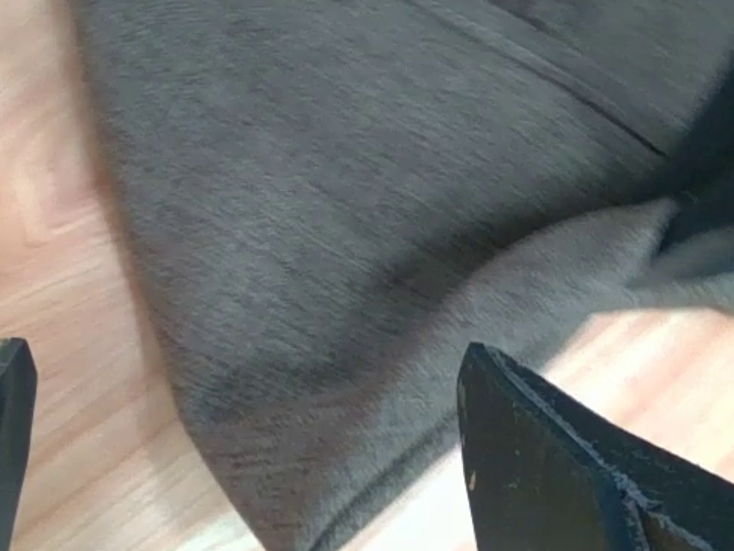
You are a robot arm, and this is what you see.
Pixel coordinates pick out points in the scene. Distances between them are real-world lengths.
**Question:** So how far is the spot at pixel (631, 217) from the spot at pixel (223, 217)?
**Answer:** approx. 0.091 m

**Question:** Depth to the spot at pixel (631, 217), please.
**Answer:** approx. 0.225 m

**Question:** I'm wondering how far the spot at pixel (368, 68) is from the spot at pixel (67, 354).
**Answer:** approx. 0.099 m

